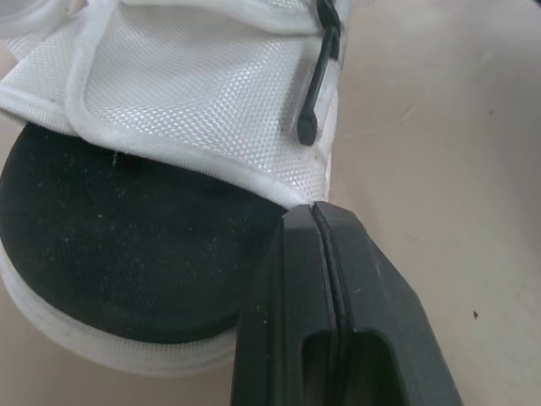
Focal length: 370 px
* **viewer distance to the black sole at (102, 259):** 8.9 cm
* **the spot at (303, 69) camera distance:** 10.8 cm
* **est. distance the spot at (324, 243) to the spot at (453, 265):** 6.4 cm
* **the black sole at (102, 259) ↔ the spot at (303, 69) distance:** 7.6 cm
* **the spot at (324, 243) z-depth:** 7.0 cm
